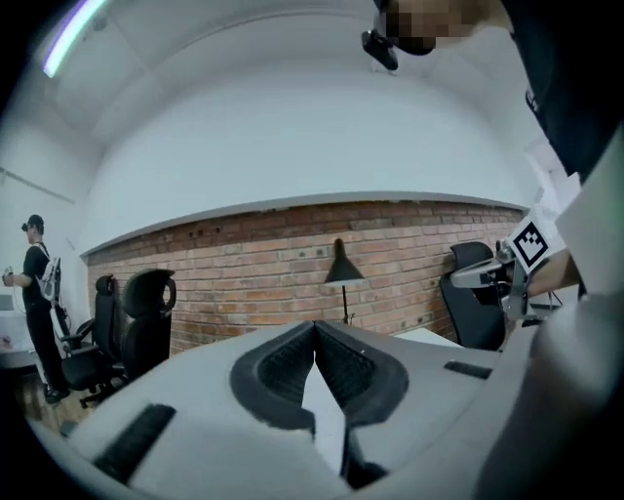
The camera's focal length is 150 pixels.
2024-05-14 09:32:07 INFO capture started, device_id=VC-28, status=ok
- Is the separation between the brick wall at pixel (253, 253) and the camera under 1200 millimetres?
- yes
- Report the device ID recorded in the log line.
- VC-28
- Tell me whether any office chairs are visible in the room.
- Yes, there are.
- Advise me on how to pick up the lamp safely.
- Grip it by its thin stem rather than its shade, and keep it upright as you lift.
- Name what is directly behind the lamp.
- The brick wall.
